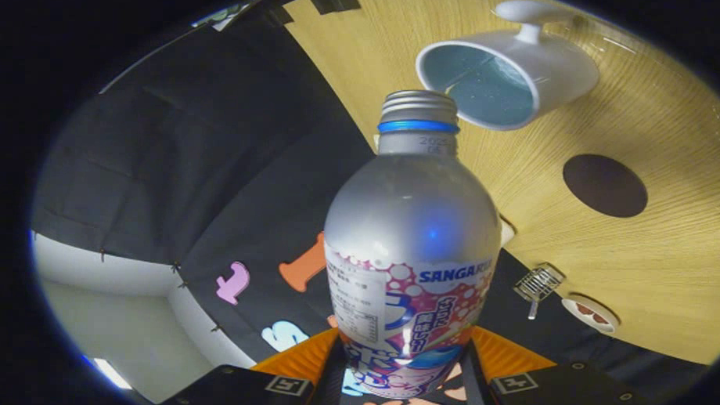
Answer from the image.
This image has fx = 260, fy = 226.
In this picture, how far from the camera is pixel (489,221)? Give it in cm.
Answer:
about 7.3 centimetres
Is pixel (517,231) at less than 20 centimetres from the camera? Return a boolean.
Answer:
false
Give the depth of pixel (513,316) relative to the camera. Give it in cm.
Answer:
about 63.3 centimetres
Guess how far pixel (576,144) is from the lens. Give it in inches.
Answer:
about 5.6 inches
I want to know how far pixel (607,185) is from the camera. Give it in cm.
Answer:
about 13.5 centimetres
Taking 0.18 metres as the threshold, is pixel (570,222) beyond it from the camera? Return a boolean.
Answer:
true
